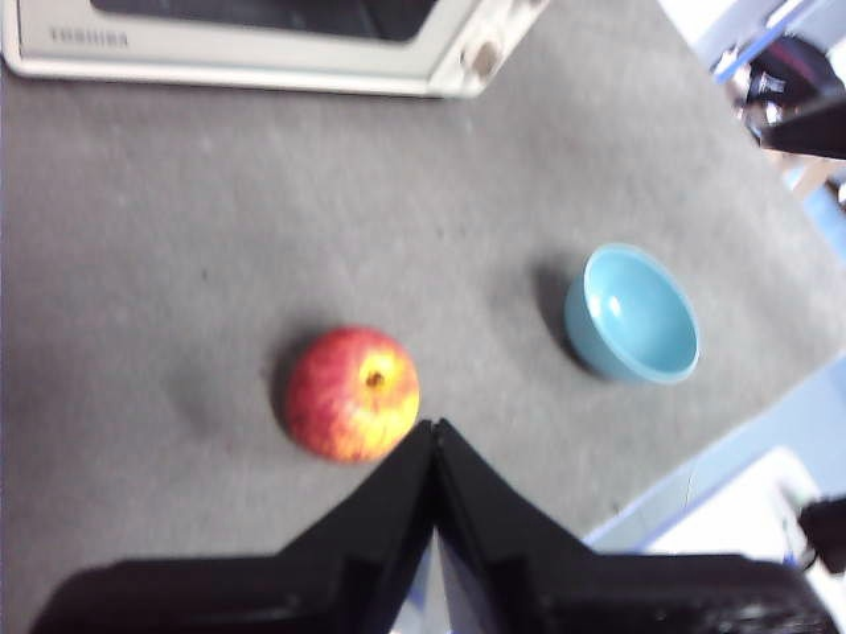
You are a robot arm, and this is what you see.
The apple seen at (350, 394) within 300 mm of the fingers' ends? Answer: Yes
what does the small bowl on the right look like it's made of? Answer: It looks like a smooth, glossy material, either plastic or ceramic.
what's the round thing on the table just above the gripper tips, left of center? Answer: a red and yellow apple
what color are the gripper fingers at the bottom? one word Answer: black
